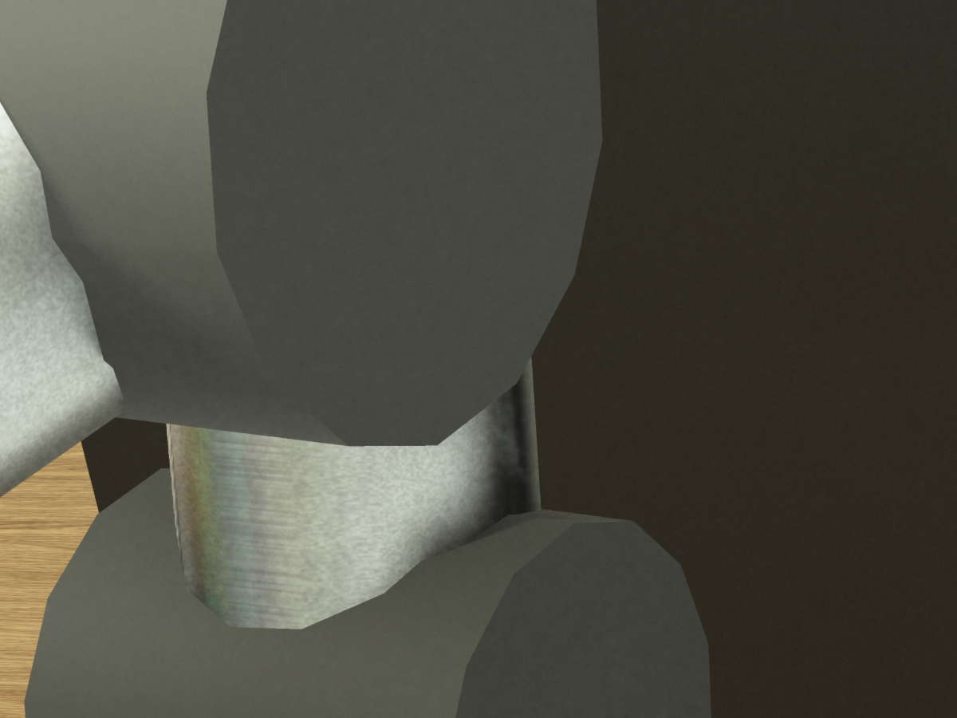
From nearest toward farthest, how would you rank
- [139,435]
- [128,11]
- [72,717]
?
[128,11], [72,717], [139,435]

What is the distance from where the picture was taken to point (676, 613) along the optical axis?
0.841 m

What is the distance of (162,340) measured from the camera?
0.575 metres

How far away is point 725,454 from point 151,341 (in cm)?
81.4

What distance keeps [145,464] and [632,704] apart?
0.678 metres

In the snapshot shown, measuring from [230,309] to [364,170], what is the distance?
0.037 m

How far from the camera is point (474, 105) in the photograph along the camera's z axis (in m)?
0.606

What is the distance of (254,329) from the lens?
1.847 ft

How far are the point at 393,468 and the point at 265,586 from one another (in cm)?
4.0

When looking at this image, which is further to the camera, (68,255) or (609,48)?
(609,48)

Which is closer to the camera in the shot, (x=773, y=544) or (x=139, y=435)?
(x=773, y=544)

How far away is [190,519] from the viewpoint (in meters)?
0.816

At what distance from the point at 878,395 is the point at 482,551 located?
563 millimetres

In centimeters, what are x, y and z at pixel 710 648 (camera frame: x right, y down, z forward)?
(9.1, 11.3, 141.9)

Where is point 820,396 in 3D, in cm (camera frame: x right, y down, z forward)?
(12.7, 1.4, 135.0)

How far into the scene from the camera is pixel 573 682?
808 mm

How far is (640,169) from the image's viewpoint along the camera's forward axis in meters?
1.336

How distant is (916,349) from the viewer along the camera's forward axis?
132.6 cm

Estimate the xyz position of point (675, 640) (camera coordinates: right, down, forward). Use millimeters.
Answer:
(46, 65, 842)

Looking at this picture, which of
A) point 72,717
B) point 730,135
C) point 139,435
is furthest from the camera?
point 139,435

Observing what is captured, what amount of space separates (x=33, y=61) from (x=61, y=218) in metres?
0.025

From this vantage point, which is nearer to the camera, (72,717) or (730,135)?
(72,717)

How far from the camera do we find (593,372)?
1.383 m
